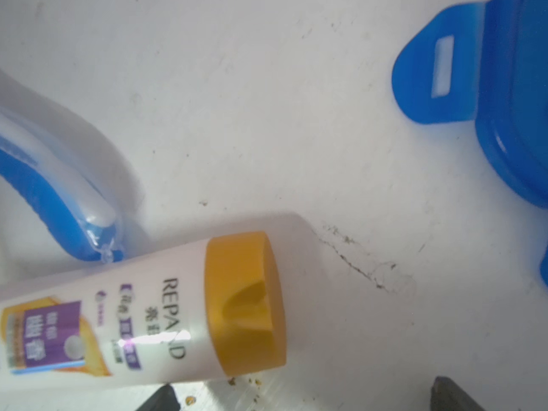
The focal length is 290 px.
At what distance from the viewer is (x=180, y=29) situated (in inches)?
4.73

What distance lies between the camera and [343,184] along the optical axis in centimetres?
10.1

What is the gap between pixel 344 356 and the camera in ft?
0.309

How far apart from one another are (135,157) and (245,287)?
73mm

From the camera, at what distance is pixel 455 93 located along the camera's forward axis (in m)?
0.093

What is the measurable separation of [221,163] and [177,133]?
0.070ft

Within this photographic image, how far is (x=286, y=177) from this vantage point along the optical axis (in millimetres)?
105

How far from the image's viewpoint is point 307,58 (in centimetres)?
10.9

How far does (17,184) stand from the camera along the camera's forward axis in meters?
0.114

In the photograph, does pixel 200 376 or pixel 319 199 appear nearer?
pixel 200 376

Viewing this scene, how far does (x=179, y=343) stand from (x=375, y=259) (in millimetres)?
67

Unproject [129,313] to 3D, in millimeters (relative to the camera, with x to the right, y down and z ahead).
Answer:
(-41, 29, 81)

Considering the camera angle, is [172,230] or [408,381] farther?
[172,230]

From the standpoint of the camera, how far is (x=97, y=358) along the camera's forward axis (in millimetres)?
81

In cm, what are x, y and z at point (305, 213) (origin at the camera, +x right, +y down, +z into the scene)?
(1.2, 0.3, 10.2)

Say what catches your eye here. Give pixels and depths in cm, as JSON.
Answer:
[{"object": "toothbrush", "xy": [26, 164], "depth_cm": 11.3}]

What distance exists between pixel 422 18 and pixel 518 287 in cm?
9.1
